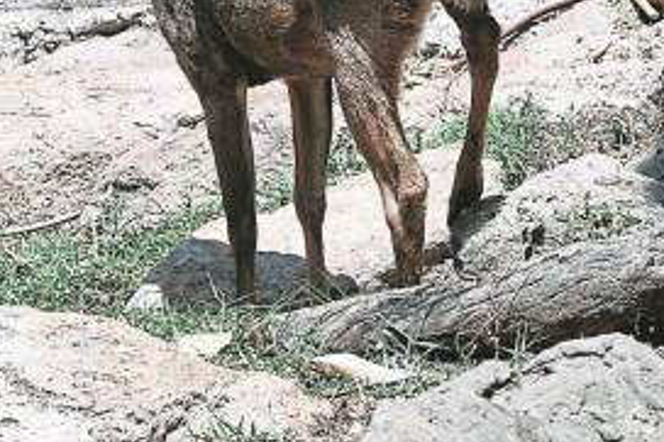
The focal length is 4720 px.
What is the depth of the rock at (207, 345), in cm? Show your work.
Endpoints: (176, 342), (232, 340)
Real size ≈ 15.6 cm
Size in pixels = √((232 − 176)² + (342 − 340)²) = 56 px
Distance = focal length × real size / size in pixels = 4720 × 15.6 / 56 = 1314.9 cm
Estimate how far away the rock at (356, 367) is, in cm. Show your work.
Endpoints: (315, 356), (404, 382)
Real size ≈ 24.2 cm
Size in pixels = √((404 − 315)² + (382 − 356)²) = 93 px
Distance = focal length × real size / size in pixels = 4720 × 24.2 / 93 = 1228.2 cm
